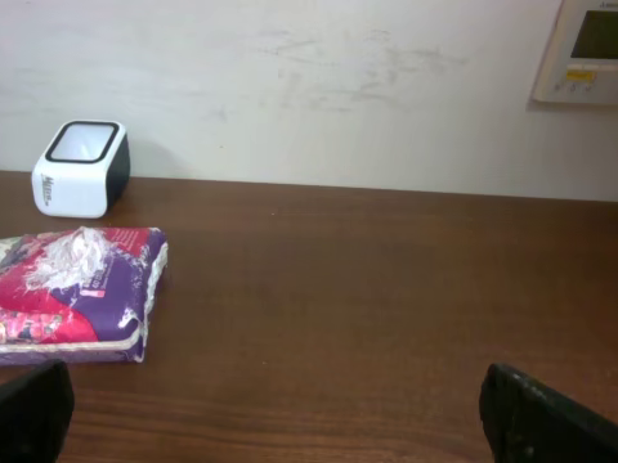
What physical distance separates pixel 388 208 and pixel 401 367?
11.42 inches

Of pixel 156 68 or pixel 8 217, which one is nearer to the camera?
pixel 8 217

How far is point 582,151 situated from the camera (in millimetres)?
639

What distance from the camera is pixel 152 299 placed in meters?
0.335

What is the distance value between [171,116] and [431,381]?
47.6 centimetres

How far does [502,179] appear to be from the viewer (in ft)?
2.145

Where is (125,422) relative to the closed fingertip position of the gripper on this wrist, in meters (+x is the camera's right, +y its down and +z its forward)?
(-0.112, 0.091, 0.169)

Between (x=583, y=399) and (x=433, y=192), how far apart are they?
0.378 metres

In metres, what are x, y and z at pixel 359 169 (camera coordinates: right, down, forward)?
(0.075, -0.093, 0.634)

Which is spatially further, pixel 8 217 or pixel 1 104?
pixel 1 104

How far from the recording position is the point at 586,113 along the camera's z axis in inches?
24.10

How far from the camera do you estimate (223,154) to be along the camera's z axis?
0.612 meters

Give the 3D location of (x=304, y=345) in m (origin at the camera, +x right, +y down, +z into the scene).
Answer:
(-0.004, 0.093, 0.341)

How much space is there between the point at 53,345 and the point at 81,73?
1.396 feet

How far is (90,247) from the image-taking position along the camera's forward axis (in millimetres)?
329

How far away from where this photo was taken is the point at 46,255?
0.320 m

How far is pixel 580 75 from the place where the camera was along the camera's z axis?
577 millimetres

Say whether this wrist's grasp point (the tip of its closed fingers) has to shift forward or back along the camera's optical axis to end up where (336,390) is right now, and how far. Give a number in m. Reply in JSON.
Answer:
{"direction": "forward", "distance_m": 0.210}

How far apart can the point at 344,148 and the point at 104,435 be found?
0.477m

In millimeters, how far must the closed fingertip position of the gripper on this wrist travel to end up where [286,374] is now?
229

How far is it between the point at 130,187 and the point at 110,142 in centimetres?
8.6

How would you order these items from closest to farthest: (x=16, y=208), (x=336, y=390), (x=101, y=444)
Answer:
1. (x=101, y=444)
2. (x=336, y=390)
3. (x=16, y=208)

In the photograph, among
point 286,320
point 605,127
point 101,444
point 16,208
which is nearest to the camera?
point 101,444

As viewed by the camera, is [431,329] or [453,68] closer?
[431,329]

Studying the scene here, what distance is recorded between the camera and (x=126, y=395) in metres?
0.281

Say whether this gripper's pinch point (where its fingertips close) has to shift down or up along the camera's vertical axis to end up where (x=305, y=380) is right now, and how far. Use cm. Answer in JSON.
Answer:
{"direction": "down", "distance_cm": 7.6}

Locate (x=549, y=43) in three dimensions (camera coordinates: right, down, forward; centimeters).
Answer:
(30.9, -24.4, 56.2)
